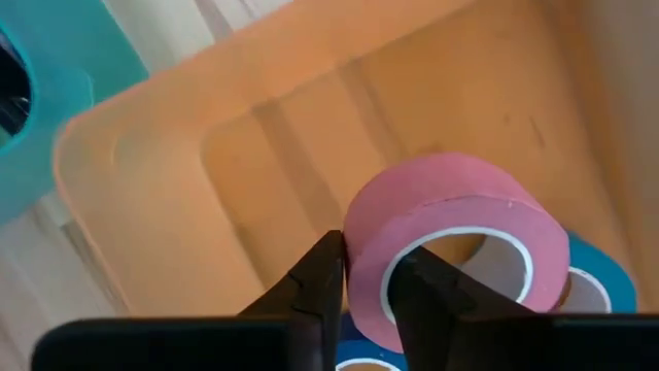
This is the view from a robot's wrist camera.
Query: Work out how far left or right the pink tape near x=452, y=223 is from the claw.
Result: right by 1.9 cm
